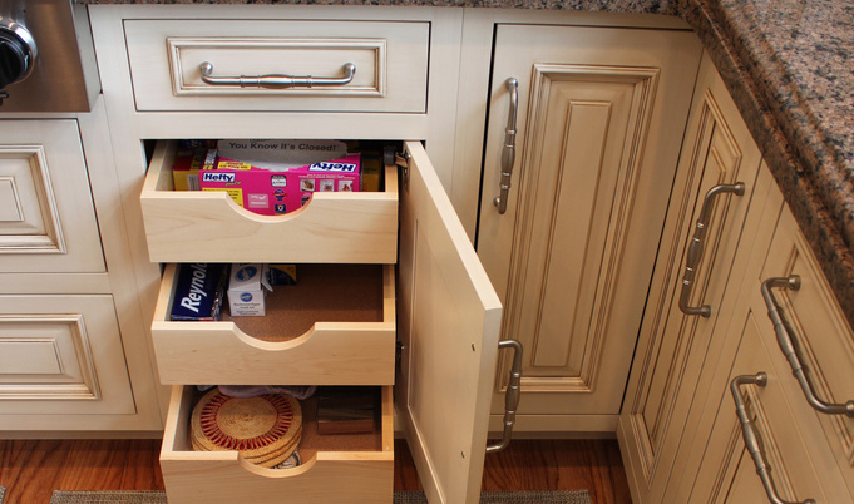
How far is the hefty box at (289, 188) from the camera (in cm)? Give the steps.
Endpoints: (200, 186), (360, 183)
Real size ≈ 22.3 cm
Size in pixels = √((360 − 200)² + (186 − 183)²) = 160 px
Focal length ≈ 830 px
Depth = focal length × real size ÷ size in pixels = 830 × 22.3 ÷ 160 = 115.7 cm
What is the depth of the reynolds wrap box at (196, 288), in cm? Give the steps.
Endpoints: (174, 292), (225, 292)
Real size ≈ 7.6 cm
Size in pixels = 225 − 174 = 51 px
Depth = focal length × real size ÷ size in pixels = 830 × 7.6 ÷ 51 = 123.7 cm
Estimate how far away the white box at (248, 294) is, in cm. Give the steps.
Endpoints: (246, 264), (246, 317)
Real size ≈ 8.0 cm
Size in pixels = 317 − 264 = 53 px
Depth = focal length × real size ÷ size in pixels = 830 × 8.0 ÷ 53 = 125.3 cm
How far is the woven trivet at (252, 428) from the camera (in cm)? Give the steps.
Endpoints: (190, 422), (302, 432)
Real size ≈ 17.4 cm
Size in pixels = √((302 − 190)² + (432 − 422)²) = 112 px
Depth = focal length × real size ÷ size in pixels = 830 × 17.4 ÷ 112 = 128.9 cm
